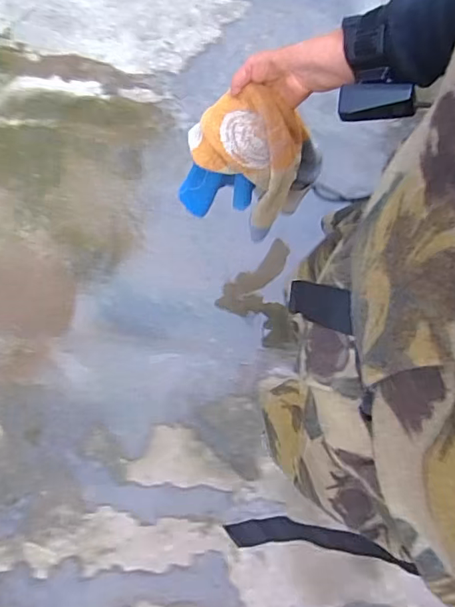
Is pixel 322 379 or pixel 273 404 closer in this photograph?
pixel 322 379

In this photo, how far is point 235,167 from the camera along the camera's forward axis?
63.0 centimetres

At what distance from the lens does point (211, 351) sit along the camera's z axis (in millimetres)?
1396

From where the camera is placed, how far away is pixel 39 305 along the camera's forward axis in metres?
1.430

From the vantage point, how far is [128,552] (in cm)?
135.5

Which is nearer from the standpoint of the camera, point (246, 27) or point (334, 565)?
point (334, 565)

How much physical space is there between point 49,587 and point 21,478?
0.245 m

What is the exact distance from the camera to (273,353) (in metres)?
1.387

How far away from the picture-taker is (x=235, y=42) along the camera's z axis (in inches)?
60.68

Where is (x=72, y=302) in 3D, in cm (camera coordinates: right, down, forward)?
(-43.7, -2.8, 143.2)

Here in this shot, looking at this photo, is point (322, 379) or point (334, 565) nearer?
point (322, 379)

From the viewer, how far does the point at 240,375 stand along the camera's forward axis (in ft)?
4.556

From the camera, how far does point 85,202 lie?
146.7 centimetres

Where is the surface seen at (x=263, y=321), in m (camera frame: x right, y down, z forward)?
(0.099, 0.024, 1.407)

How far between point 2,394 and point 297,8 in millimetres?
1496

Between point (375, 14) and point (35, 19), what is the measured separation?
162.7 cm

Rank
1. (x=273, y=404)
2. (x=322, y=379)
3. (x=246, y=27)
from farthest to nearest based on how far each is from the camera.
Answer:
(x=246, y=27)
(x=273, y=404)
(x=322, y=379)

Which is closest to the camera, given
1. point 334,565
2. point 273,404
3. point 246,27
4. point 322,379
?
point 322,379

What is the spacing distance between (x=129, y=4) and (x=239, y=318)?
116.4 cm

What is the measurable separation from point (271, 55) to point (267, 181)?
18.7cm

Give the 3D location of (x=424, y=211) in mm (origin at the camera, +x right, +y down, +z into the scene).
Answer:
(84, -42, 208)

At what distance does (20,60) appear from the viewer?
1569 millimetres

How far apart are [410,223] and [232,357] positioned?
117.5 centimetres
